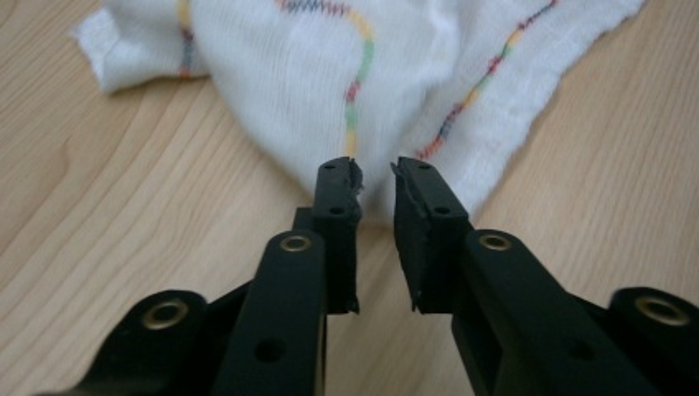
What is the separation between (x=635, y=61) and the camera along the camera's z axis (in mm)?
159

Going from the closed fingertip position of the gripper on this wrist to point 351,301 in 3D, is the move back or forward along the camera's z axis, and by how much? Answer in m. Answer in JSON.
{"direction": "back", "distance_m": 0.028}

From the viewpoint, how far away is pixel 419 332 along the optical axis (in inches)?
4.82

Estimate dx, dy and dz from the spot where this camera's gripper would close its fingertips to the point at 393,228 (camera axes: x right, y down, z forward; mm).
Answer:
(5, 4, 15)

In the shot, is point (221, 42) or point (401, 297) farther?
point (221, 42)

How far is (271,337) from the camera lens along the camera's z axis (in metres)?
0.053

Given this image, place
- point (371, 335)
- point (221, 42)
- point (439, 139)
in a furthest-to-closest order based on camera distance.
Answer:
point (221, 42) → point (439, 139) → point (371, 335)

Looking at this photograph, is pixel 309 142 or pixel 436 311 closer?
pixel 436 311

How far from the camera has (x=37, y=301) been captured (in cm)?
13.3

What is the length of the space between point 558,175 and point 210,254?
0.140 metres

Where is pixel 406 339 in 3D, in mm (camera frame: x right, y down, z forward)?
(20, 49, 122)

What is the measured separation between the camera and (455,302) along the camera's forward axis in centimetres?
8.5

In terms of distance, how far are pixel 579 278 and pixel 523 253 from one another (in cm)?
7.3

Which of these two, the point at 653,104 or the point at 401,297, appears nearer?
the point at 401,297

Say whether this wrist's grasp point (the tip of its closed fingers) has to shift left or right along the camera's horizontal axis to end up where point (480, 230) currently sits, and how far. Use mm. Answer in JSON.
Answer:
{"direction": "right", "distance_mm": 20}

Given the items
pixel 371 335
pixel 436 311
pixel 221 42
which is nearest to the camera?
pixel 436 311

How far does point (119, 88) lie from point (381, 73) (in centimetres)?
12.4

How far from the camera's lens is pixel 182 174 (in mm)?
150

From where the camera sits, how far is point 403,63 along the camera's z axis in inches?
6.28

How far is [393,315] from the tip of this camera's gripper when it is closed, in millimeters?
37

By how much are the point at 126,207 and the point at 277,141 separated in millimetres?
68

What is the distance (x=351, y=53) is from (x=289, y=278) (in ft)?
0.411

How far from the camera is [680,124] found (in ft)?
0.481

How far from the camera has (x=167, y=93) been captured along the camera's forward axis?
0.545ft

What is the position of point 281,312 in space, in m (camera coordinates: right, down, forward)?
(-0.011, 0.019, 0.057)

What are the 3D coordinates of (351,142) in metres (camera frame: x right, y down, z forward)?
(0.002, -0.021, 0.140)
